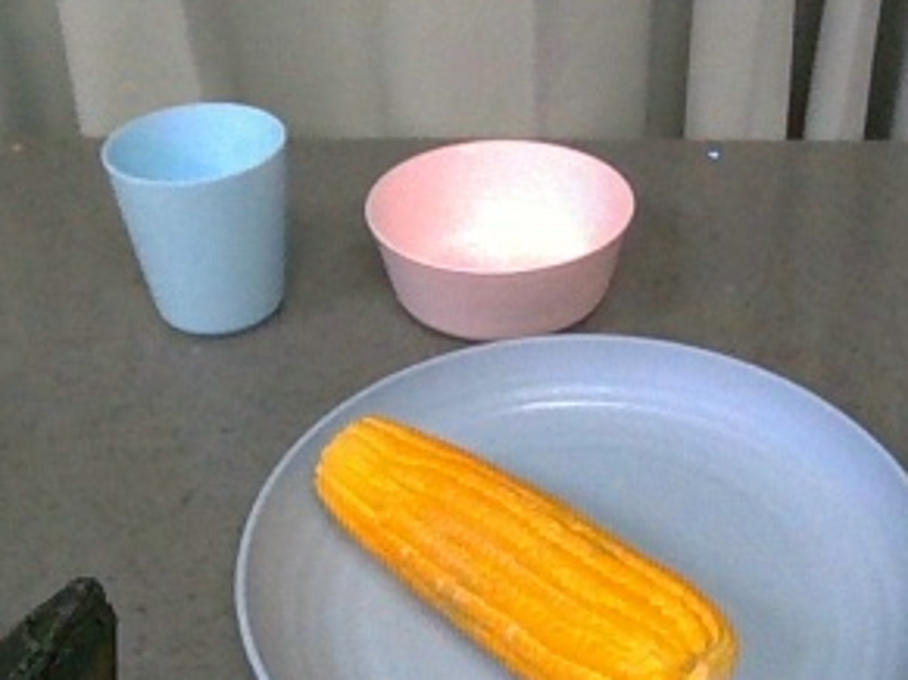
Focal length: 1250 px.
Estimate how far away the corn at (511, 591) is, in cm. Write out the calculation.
Real size ≈ 4.9 cm
Edges: (475, 641), (571, 510)
Size in the image = sqrt((571 - 475)^2 + (641 - 510)^2) = 162 px
Depth = focal length * real size / size in the image = 1250 * 4.9 / 162 = 37.8 cm
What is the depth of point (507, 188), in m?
0.615
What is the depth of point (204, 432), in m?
0.504
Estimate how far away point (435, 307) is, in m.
0.548
